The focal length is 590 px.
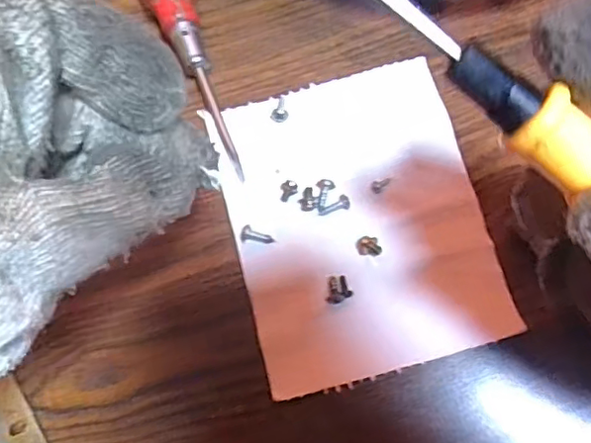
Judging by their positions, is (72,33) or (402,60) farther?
(402,60)

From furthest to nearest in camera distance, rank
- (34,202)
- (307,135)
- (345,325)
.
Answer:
(307,135) → (345,325) → (34,202)

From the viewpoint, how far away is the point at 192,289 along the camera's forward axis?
25.6 cm

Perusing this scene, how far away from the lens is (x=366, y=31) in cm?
28.2

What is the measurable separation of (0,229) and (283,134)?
0.151 metres

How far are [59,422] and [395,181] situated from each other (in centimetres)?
17.2

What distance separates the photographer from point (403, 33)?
0.914ft

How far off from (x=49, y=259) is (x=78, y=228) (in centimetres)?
1.1

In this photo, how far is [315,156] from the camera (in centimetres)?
26.4

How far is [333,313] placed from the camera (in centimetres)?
24.3

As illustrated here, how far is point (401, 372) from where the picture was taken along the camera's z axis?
0.233 meters

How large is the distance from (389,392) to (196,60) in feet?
0.552

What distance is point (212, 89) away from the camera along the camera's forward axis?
274 mm

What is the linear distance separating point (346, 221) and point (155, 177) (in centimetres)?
10.4

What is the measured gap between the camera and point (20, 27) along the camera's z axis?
0.140 metres

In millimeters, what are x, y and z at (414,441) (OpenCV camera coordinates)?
(47, 88, 231)

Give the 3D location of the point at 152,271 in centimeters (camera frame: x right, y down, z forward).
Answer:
(-6.2, 2.2, 25.9)

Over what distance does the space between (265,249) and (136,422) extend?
3.51 inches

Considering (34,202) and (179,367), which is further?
(179,367)

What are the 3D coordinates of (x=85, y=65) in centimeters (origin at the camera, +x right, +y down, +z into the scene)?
(-5.4, -4.0, 15.7)

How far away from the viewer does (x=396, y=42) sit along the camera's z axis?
0.278 metres

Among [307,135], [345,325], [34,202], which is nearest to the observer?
[34,202]

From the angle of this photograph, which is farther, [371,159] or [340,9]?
[340,9]
